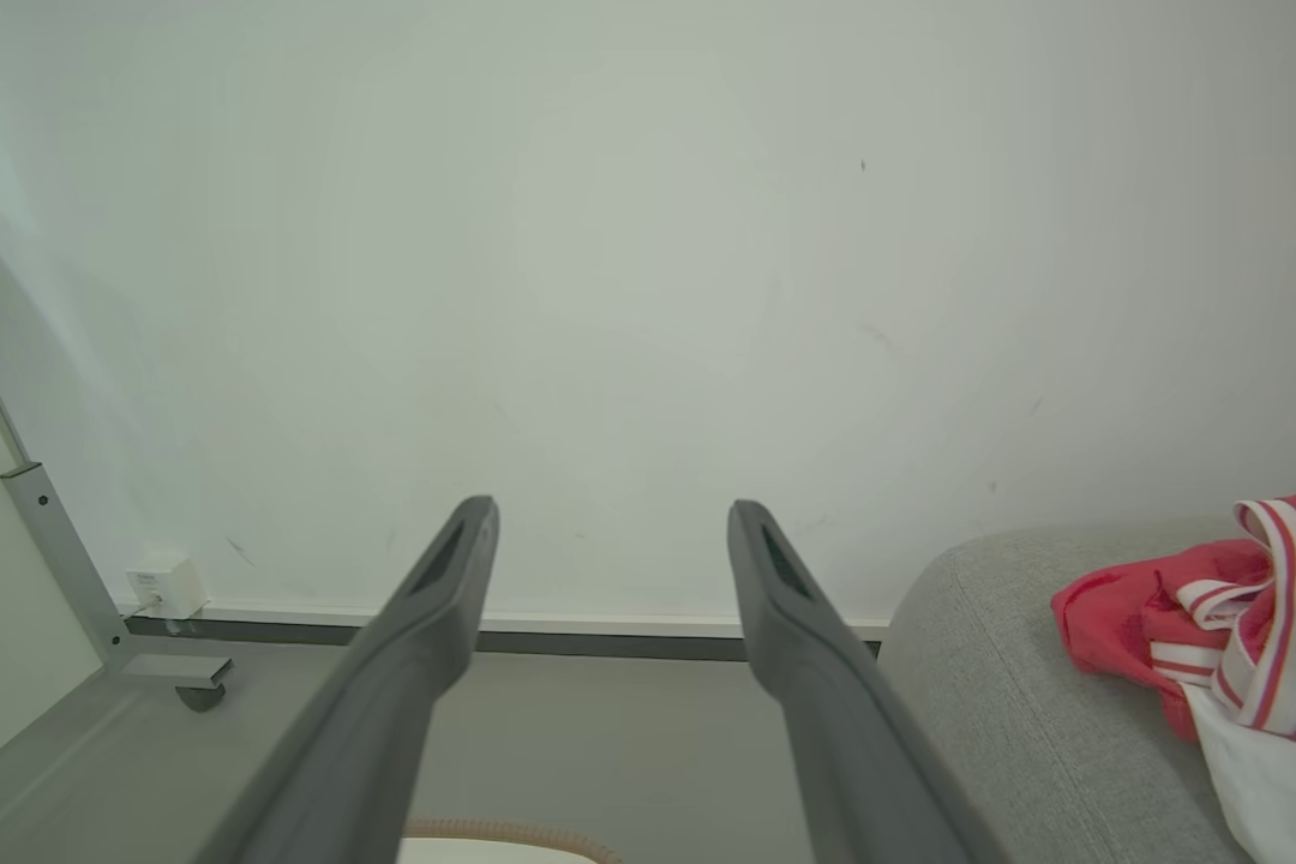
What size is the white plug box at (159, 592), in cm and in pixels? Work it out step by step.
True size ≈ 9.7 cm
Opposite edges: (137, 600), (198, 580)
Apparent size = √((198 - 137)² + (600 - 580)²) = 64 px
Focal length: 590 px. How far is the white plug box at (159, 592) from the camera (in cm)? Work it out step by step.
Distance from the camera = focal length · true size / apparent size = 590 · 9.7 / 64 = 89.4 cm
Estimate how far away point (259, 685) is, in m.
0.870
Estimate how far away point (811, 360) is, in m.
0.621
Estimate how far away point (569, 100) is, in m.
0.562
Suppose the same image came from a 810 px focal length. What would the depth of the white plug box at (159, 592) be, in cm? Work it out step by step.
Distance from the camera = focal length · true size / apparent size = 810 · 9.7 / 64 = 122.8 cm
